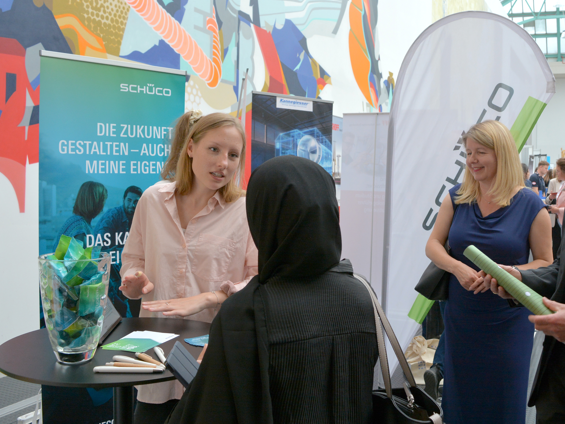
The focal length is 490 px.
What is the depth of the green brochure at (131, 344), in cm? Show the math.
Opposite edges: (102, 347), (160, 343)
Real size ≈ 17.7 cm
Size in pixels = √((160 − 102)² + (347 − 343)²) = 58 px
Depth = focal length × real size / size in pixels = 490 × 17.7 / 58 = 149.5 cm
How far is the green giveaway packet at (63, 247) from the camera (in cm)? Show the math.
Opposite edges: (66, 235), (58, 259)
Real size ≈ 7.1 cm
Size in pixels = √((66 − 58)² + (259 − 235)²) = 25 px
Depth = focal length × real size / size in pixels = 490 × 7.1 / 25 = 139.2 cm
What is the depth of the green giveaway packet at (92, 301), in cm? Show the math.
Opposite edges: (104, 283), (79, 315)
Real size ≈ 10.9 cm
Size in pixels = √((104 − 79)² + (315 − 283)²) = 41 px
Depth = focal length × real size / size in pixels = 490 × 10.9 / 41 = 130.3 cm
